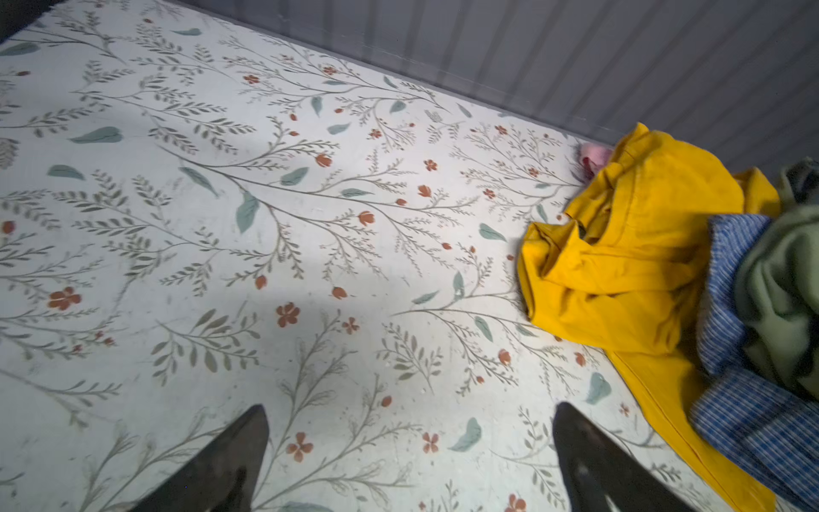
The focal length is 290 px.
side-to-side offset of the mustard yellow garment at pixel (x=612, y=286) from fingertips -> Right by 0.212 meters.
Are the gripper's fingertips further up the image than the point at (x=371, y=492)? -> Yes.
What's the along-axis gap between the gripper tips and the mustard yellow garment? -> 0.187 meters.
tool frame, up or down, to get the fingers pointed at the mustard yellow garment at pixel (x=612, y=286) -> Down.
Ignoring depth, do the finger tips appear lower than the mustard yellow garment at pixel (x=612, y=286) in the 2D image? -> Yes.
